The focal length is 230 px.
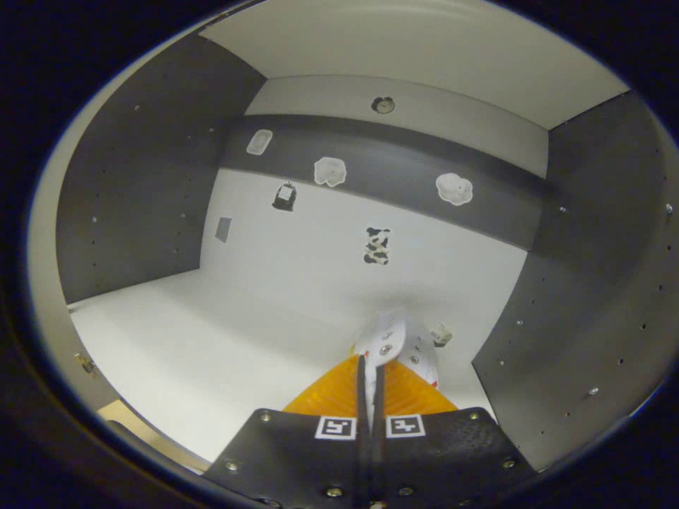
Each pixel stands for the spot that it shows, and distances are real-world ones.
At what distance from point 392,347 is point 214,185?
38.2cm

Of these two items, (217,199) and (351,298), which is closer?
(351,298)

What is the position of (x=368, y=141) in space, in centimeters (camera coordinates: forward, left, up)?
(25.9, -3.3, 16.7)

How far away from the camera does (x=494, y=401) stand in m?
0.15

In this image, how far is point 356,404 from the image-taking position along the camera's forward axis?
80mm

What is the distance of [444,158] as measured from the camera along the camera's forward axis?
23.5 centimetres

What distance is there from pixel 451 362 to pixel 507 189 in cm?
28.3

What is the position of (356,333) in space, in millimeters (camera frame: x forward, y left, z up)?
(298, -22, -125)

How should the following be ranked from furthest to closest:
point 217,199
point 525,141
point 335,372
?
point 217,199
point 525,141
point 335,372

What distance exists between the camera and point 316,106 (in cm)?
27.0

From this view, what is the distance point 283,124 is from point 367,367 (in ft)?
1.19

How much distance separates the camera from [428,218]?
0.25 meters

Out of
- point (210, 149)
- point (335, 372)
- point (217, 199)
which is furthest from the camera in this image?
point (217, 199)

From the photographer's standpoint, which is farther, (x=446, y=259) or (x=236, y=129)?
(x=236, y=129)

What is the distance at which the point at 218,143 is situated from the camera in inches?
11.53

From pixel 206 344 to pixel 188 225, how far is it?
0.736 feet

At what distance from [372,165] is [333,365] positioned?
0.910 ft

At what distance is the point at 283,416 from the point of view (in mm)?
63

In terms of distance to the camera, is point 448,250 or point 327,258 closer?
point 448,250

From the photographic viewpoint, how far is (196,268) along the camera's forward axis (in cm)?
36.3

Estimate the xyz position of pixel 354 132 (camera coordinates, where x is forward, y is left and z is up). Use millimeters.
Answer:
(262, -15, 185)

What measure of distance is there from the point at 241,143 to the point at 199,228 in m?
0.18

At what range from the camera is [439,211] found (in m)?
0.25
